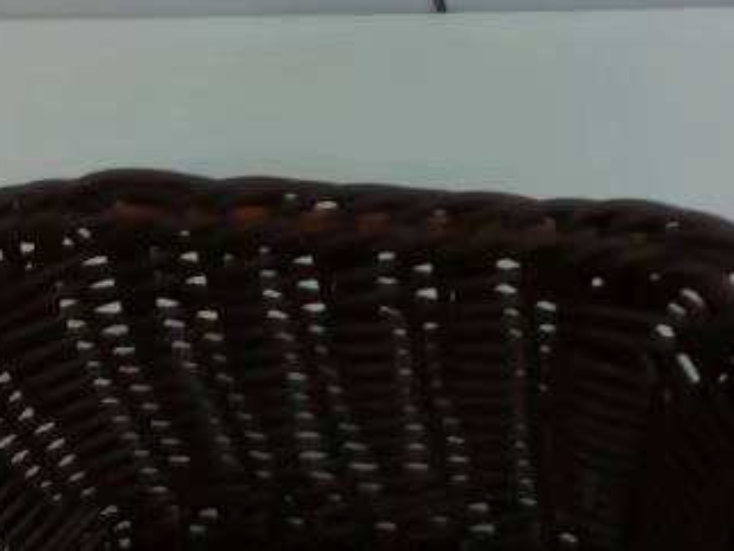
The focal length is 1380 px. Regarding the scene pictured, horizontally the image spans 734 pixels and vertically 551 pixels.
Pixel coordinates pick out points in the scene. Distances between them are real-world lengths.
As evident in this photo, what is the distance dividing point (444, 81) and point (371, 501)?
168 mm

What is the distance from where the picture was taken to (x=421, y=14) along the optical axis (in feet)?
1.53

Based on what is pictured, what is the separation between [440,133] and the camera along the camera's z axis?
1.414 feet

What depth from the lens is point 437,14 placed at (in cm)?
46.4

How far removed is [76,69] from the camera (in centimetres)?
49.8

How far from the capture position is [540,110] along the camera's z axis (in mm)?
426

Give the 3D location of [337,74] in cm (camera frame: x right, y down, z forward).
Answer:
(-1.0, -6.7, 46.0)

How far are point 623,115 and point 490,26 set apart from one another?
0.205 feet

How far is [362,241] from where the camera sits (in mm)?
263

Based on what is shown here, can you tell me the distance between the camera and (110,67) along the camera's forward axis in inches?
19.41

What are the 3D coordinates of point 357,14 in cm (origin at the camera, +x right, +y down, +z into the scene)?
(-0.3, -9.0, 47.5)

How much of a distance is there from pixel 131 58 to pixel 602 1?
0.17m

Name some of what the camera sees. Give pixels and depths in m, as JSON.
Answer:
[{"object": "empty basket", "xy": [307, 517], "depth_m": 0.332}]

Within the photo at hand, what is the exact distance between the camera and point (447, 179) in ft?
1.38

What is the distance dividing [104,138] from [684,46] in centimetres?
19.4
